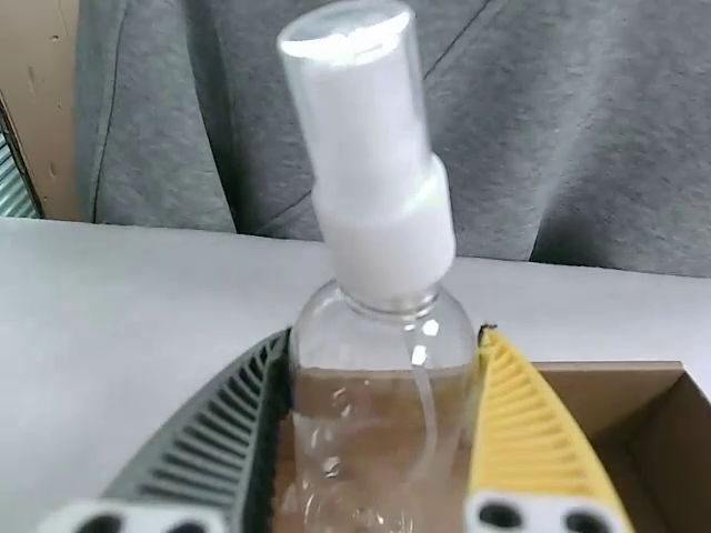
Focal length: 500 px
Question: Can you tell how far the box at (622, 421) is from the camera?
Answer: Its depth is about 20.0 cm.

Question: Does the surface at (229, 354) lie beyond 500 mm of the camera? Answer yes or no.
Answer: No.

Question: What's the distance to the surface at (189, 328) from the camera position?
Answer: 25.0 cm, roughly.

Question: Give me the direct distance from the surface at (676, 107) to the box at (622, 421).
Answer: approx 14.4 cm

